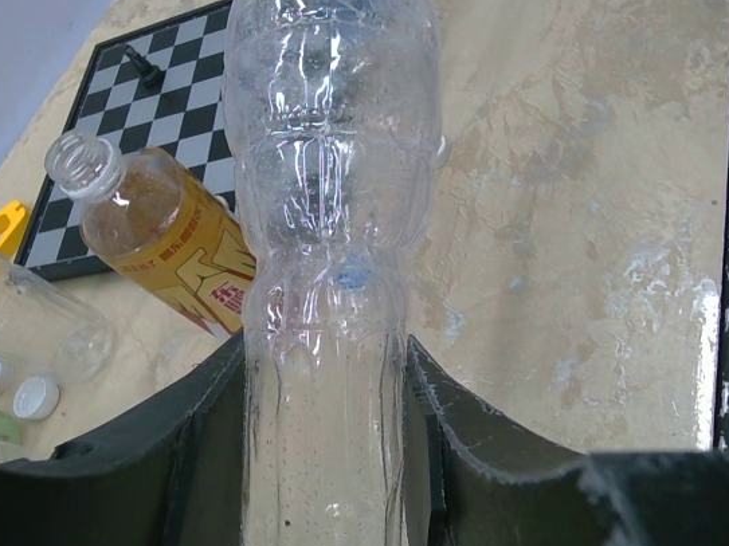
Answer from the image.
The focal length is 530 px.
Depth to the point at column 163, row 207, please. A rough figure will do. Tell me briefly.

Estimated at 25 centimeters.

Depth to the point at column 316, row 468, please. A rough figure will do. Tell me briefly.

Estimated at 10 centimeters.

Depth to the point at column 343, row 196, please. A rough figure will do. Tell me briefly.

Estimated at 10 centimeters.

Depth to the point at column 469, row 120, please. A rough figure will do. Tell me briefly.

Estimated at 40 centimeters.

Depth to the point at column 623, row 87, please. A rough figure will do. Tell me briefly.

Estimated at 36 centimeters.

